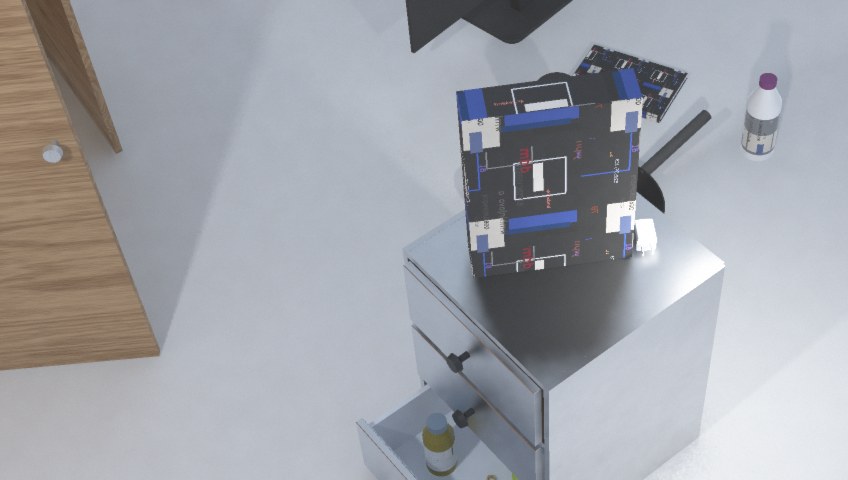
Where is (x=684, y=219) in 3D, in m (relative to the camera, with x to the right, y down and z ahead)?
(0.458, -0.036, 2.352)

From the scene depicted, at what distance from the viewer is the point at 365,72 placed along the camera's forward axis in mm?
2659

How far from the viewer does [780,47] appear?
261.6 centimetres

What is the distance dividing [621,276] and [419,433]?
50.4 cm

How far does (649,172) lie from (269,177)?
0.698 metres

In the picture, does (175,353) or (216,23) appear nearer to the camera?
(175,353)

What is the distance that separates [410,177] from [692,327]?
80.4 centimetres

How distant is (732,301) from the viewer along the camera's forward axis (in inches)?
87.77

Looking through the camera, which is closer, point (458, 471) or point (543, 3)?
point (458, 471)

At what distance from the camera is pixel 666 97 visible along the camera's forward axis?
253.1cm

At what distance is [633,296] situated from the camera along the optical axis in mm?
1728

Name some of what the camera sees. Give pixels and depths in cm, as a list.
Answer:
- charger (644, 235): 176.0 cm

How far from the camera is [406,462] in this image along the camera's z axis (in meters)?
2.062

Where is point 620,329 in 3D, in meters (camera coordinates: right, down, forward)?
(0.249, 0.113, 1.696)

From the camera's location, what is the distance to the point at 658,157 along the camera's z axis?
238.3 centimetres

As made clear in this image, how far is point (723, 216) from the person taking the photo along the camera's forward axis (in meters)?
2.350

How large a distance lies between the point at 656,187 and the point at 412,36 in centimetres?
55.5

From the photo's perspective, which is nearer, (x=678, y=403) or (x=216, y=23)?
(x=678, y=403)
